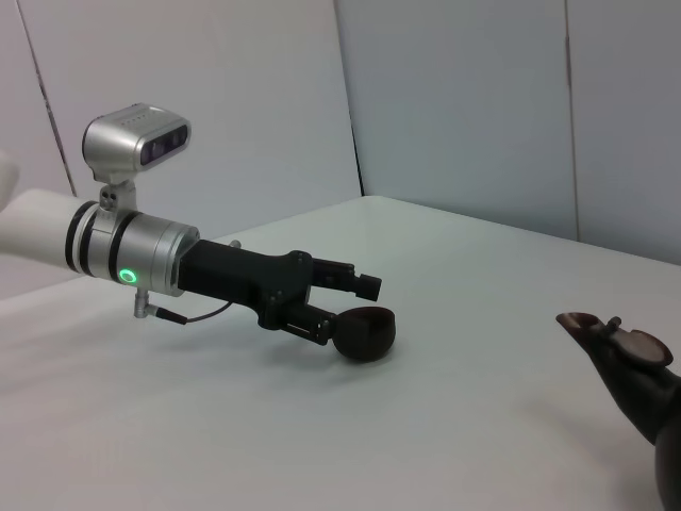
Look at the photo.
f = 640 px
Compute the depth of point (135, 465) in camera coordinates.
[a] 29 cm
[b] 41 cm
b

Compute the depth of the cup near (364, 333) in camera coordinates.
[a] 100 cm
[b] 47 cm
b

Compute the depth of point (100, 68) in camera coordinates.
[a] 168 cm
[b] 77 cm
b

